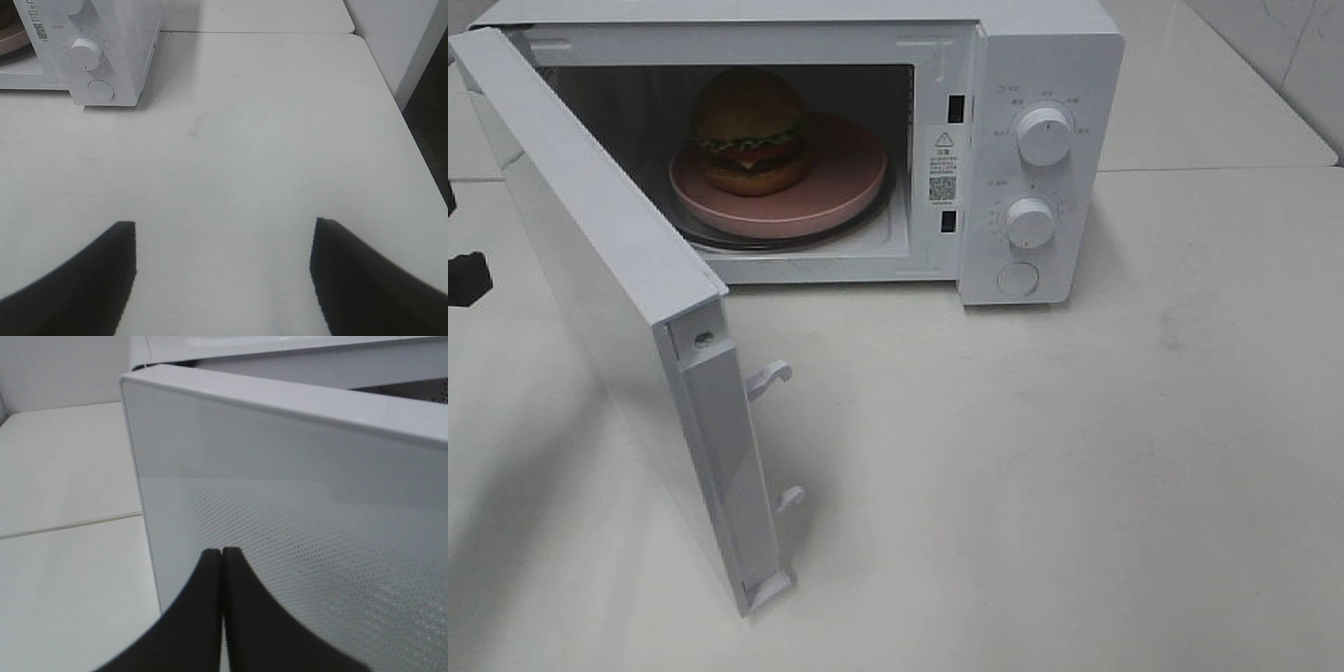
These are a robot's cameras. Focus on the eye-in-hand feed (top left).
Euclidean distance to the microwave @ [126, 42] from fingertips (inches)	16.2
